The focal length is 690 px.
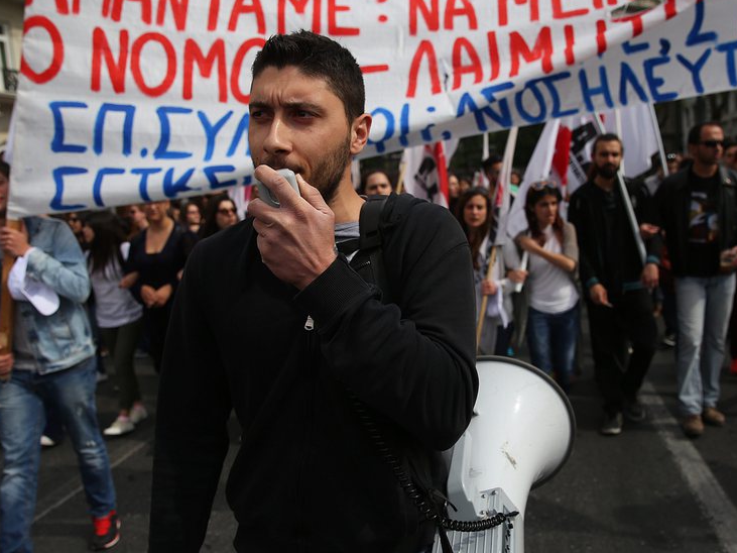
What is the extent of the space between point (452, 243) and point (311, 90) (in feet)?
1.29

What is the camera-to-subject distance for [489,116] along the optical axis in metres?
2.77

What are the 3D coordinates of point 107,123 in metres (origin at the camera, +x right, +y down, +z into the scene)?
(-0.96, -0.57, 2.63)

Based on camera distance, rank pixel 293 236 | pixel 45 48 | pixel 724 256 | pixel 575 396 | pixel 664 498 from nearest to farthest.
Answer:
1. pixel 293 236
2. pixel 45 48
3. pixel 664 498
4. pixel 724 256
5. pixel 575 396

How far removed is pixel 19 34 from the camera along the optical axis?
25952mm

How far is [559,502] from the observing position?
12.0ft

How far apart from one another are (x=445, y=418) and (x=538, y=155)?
4.36 m

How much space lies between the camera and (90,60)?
2622 mm

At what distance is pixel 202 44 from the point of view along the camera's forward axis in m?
2.72

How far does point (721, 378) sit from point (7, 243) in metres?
5.21

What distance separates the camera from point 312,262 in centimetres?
114

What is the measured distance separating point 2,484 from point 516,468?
274 centimetres

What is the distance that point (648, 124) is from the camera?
20.1ft

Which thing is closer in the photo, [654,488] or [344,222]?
[344,222]

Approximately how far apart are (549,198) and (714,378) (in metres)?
1.69

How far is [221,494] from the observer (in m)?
4.04

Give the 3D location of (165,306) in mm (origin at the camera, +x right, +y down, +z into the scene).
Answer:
(-1610, 236, 5655)

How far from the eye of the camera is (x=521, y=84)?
266cm

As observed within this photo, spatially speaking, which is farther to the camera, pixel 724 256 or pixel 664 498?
pixel 724 256

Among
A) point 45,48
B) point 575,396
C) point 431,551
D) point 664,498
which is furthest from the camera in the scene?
point 575,396

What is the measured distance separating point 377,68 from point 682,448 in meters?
3.10

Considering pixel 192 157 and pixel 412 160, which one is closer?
pixel 192 157

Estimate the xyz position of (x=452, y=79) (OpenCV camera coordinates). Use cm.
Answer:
(34, -79, 272)
